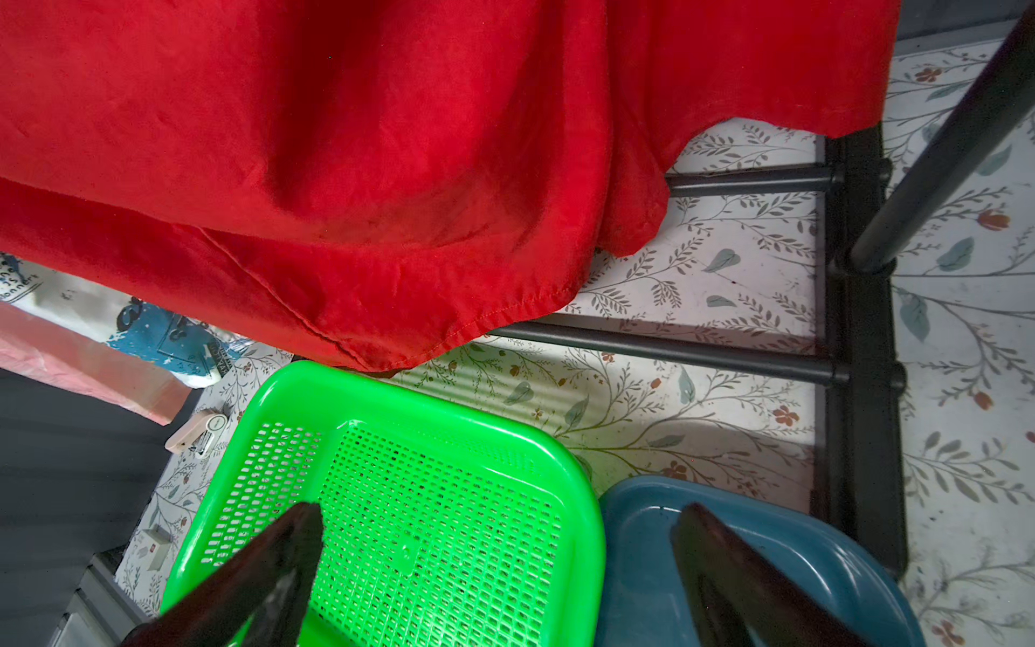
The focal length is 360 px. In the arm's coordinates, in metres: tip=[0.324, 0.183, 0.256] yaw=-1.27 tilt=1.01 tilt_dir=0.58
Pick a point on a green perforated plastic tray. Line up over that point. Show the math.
Green perforated plastic tray: pixel (465, 529)
Spot straight below the gripper: (602, 525)
Offset right in the image ≈ -0.143 m
Offset up in the image ≈ -0.004 m
Image right, in the arm's axes = (cos(yaw), sin(yaw)) = (cos(-1.27), sin(-1.27)) = (0.296, -0.955)
Image up, in the arm's axes = (-sin(yaw), cos(yaw)) = (0.955, 0.296)
Move = offset right × image right + offset up × image up = -0.143 × (0.296, -0.955) + (-0.004) × (0.955, 0.296) = (-0.046, 0.135) m
New position = tip + move = (0.324, 0.183) + (-0.046, 0.135) = (0.278, 0.318) m
Length of the move = √((-0.046)² + 0.135²) = 0.143 m
Already lined up (within 0.02 m)? 0.143 ≥ 0.02, so no
